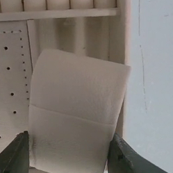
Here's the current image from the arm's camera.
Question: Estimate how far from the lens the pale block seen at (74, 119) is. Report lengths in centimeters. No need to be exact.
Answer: Approximately 14 centimeters.

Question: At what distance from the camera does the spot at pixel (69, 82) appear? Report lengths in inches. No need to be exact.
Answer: Approximately 5 inches.

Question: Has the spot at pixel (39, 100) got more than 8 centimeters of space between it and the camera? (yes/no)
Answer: Yes.

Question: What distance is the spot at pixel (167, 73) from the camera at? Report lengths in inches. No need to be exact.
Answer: Approximately 10 inches.

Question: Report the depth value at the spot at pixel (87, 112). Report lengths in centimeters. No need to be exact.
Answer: Approximately 13 centimeters.

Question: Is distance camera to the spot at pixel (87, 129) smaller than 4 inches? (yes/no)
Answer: No.

